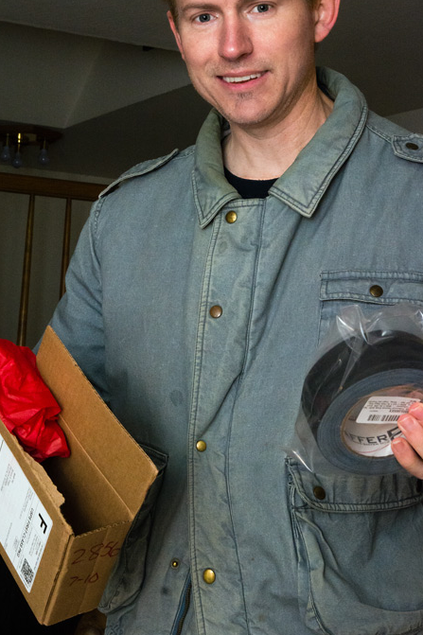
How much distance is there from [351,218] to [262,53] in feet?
0.75

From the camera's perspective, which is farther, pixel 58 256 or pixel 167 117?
pixel 58 256

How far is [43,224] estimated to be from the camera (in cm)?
566

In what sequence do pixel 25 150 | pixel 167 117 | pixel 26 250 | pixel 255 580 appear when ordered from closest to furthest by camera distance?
1. pixel 255 580
2. pixel 26 250
3. pixel 167 117
4. pixel 25 150

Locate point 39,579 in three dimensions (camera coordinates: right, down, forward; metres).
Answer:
(-0.17, 0.26, 0.80)

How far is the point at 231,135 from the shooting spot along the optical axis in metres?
1.18

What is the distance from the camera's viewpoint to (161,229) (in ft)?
3.68

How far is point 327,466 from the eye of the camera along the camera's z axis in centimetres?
84

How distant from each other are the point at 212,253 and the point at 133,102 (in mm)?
3321

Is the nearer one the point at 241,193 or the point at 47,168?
the point at 241,193

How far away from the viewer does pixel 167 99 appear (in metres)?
4.05

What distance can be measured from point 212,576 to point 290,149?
549 millimetres

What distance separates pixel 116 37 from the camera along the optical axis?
3.12 m

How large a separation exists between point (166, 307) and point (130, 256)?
106 mm

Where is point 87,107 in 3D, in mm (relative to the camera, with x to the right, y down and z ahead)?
(-715, -1212, 4585)

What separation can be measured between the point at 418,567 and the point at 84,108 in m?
4.05

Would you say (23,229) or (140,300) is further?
(23,229)

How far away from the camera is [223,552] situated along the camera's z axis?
3.18 ft

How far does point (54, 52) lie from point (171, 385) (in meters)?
4.09

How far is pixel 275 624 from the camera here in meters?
0.94

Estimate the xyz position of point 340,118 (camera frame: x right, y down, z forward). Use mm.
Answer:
(162, -250, 1011)

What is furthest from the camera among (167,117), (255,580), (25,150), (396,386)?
(25,150)

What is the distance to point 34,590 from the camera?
815 millimetres
